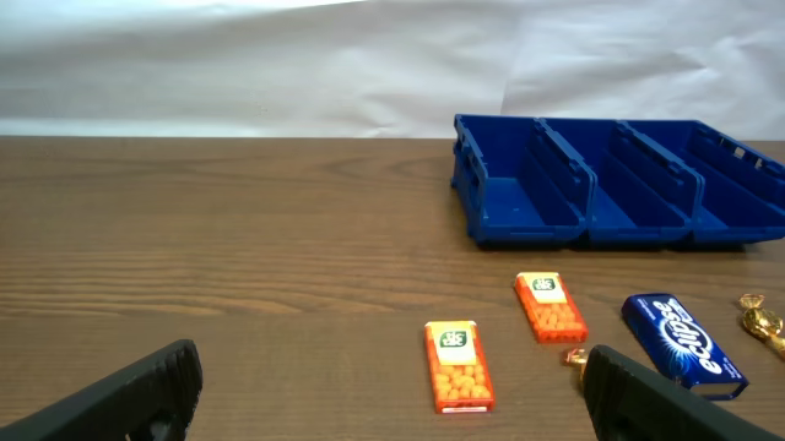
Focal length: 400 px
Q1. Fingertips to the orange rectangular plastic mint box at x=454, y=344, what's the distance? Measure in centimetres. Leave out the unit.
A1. 19.6

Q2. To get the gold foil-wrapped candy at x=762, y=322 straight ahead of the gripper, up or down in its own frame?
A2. down

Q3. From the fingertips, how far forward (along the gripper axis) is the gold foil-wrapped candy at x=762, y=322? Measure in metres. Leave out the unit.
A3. 0.186

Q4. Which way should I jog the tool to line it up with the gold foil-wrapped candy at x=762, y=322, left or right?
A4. right

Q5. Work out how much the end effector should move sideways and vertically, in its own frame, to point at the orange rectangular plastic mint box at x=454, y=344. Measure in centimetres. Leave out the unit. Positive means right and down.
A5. 4.0, 12.8

